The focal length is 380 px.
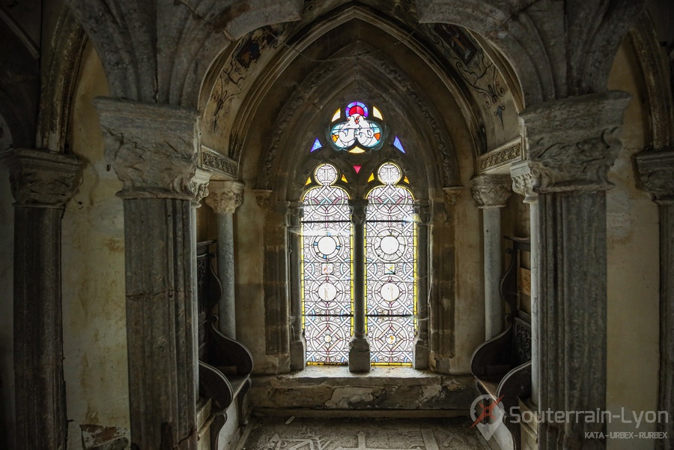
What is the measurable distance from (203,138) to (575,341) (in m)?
3.27

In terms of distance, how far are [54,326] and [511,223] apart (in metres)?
4.42

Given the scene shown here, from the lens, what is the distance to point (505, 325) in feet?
14.1

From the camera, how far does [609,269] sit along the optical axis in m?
2.71

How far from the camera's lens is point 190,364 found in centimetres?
212

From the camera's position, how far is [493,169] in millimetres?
3910

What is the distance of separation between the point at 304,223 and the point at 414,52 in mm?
2446

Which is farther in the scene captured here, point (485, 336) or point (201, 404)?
point (485, 336)

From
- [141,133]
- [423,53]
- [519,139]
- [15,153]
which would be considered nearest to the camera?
[141,133]

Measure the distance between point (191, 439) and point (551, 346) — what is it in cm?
203

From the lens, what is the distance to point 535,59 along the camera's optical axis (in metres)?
1.94

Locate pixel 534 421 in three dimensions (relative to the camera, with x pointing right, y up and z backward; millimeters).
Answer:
(1606, -1594, -3080)

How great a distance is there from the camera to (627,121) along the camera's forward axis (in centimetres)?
267

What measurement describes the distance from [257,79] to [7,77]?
2.16 m

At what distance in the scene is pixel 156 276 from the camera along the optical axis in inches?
79.8

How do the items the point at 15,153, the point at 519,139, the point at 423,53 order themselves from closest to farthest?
the point at 15,153 < the point at 519,139 < the point at 423,53

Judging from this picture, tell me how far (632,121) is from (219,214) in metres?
3.92

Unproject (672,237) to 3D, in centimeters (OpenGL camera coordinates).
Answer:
(227, -8, -256)

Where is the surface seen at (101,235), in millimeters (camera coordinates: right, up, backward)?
(-1708, -79, -2744)

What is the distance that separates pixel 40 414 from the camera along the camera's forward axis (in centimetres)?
265

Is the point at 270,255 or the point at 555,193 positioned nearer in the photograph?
the point at 555,193

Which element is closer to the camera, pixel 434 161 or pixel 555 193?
pixel 555 193

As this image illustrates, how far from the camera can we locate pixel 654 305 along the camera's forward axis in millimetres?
2643
